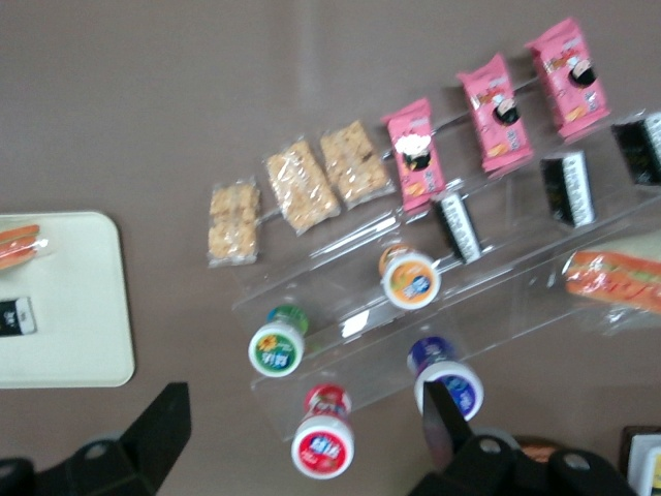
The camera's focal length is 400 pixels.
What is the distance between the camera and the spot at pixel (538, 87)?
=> About 20 in from the camera.
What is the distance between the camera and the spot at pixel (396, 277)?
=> About 16 in from the camera.
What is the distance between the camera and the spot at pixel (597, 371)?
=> About 23 in from the camera.
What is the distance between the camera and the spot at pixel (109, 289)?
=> About 23 in from the camera.
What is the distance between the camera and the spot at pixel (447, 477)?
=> About 3 in from the camera.
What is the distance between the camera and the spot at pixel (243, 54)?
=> About 21 in from the camera.
